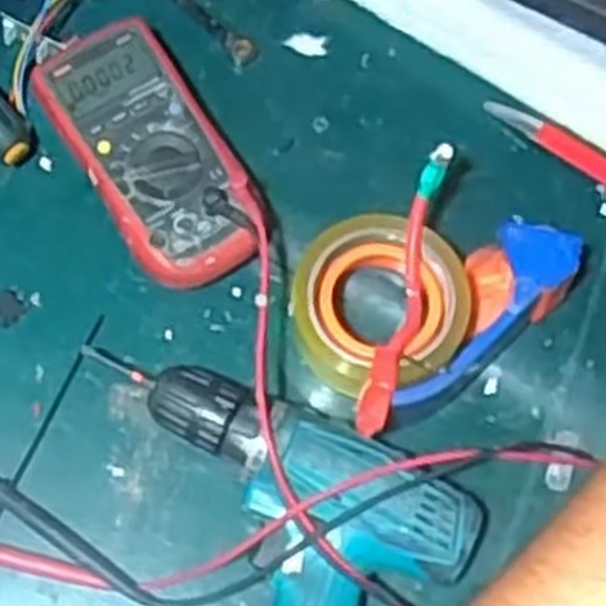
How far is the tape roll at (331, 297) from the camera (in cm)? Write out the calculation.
Opposite edges: (355, 216), (355, 402)
Physical size ≈ 10.9 cm
Size in the image = 402 − 216 = 186 px
Focal length ≈ 1080 px
Depth = focal length × physical size / size in the image = 1080 × 10.9 / 186 = 63.3 cm
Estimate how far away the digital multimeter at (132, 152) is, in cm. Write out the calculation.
Opposite edges: (82, 36), (229, 274)
Physical size ≈ 17.6 cm
Size in the image = √((229 − 82)² + (274 − 36)²) = 280 px
Depth = focal length × physical size / size in the image = 1080 × 17.6 / 280 = 67.9 cm
